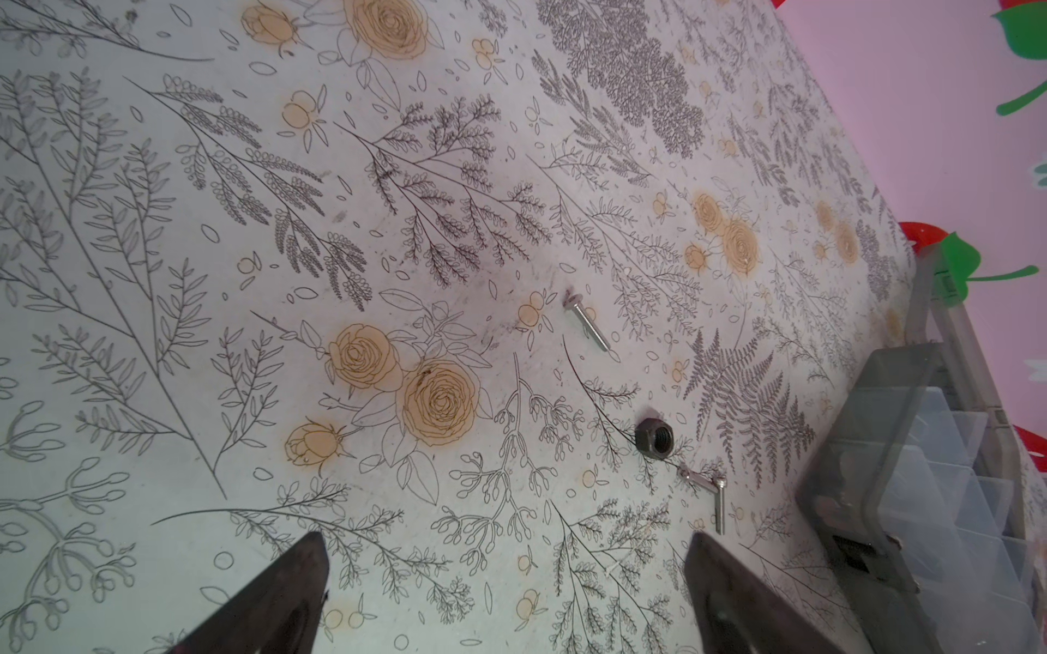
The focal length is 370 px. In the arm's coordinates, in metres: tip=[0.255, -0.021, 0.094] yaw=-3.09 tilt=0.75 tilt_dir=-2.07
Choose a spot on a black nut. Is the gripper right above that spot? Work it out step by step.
Black nut: pixel (656, 441)
Spot straight below the gripper: (430, 479)
Offset right in the picture ≈ 0.140 m
Offset up in the picture ≈ 0.011 m
Picture right, in the arm's axes = (cos(yaw), sin(yaw)) = (cos(-3.09), sin(-3.09)) = (-0.999, -0.052)
Picture up, in the arm's axes = (-sin(yaw), cos(yaw)) = (0.052, -0.999)
Move = offset right × picture right + offset up × picture up = 0.140 × (-0.999, -0.052) + 0.011 × (0.052, -0.999) = (-0.139, -0.018) m
Goal = tip + move = (0.255, -0.021) + (-0.139, -0.018) = (0.116, -0.039) m
Distance to move = √((-0.139)² + (-0.018)²) = 0.140 m
Lined up (within 0.02 m)? 0.140 ≥ 0.02, so no
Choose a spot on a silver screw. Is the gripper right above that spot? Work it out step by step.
Silver screw: pixel (572, 303)
Spot straight below the gripper: (430, 479)
Offset right in the picture ≈ 0.076 m
Offset up in the picture ≈ 0.085 m
Picture right, in the arm's axes = (cos(yaw), sin(yaw)) = (cos(-3.09), sin(-3.09)) = (-0.999, -0.052)
Picture up, in the arm's axes = (-sin(yaw), cos(yaw)) = (0.052, -0.999)
Move = offset right × picture right + offset up × picture up = 0.076 × (-0.999, -0.052) + 0.085 × (0.052, -0.999) = (-0.072, -0.089) m
Goal = tip + move = (0.255, -0.021) + (-0.072, -0.089) = (0.183, -0.110) m
Distance to move = √((-0.072)² + (-0.089)²) = 0.114 m
Lined up (within 0.02 m)? 0.114 ≥ 0.02, so no
